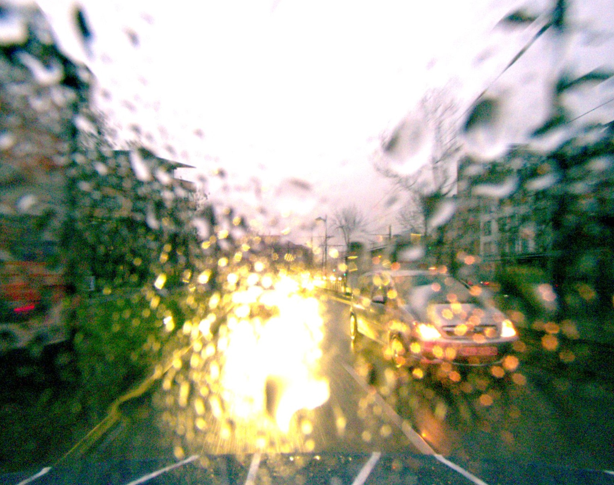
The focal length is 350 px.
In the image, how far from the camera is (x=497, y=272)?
6160 cm

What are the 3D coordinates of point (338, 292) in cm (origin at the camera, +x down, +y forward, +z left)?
(352, 2463, -201)

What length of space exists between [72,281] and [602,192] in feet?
177

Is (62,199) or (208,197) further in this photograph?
(208,197)

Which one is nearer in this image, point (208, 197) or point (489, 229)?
point (208, 197)

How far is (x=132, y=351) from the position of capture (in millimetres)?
6457

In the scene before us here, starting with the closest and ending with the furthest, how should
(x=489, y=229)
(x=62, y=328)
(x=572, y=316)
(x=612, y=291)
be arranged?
(x=62, y=328) < (x=572, y=316) < (x=612, y=291) < (x=489, y=229)

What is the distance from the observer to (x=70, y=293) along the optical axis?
419 centimetres

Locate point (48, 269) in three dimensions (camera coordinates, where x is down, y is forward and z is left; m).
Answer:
(0.33, 4.00, 3.26)

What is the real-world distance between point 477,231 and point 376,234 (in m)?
26.5

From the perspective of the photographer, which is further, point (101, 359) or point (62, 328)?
point (101, 359)

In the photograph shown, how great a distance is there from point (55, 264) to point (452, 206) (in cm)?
7832

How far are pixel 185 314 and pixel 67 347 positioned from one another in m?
8.53

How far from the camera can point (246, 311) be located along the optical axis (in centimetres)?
1360

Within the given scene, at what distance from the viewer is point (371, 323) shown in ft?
21.8

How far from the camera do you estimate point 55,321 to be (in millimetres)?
4008

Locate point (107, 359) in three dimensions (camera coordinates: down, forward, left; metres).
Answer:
(2.11, 5.78, 3.63)

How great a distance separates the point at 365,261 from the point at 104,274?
91.9ft

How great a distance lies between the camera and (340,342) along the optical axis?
855 cm

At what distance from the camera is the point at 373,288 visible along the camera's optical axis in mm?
7166

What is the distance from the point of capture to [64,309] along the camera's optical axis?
4.08 m

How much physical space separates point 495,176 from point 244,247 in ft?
141

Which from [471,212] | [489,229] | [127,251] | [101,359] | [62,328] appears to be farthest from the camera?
[471,212]
